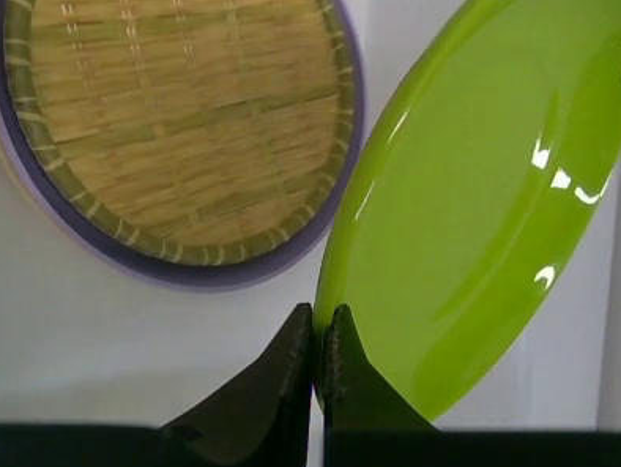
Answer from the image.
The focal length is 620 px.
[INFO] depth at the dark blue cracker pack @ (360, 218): Not in the image.
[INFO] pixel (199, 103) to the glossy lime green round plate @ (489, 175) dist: 6 in.
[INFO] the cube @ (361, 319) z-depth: Not found.
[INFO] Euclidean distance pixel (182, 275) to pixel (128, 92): 3 in.
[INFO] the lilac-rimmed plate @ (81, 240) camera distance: 10 in.
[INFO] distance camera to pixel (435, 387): 8 in.
